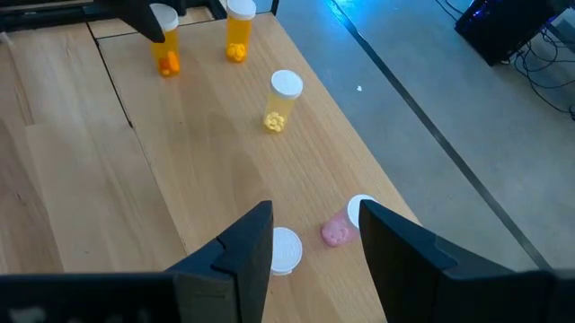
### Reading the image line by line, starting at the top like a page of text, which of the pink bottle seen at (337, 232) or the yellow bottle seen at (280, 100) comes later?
the pink bottle

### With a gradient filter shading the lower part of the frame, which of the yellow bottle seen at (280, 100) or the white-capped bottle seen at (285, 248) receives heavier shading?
the white-capped bottle

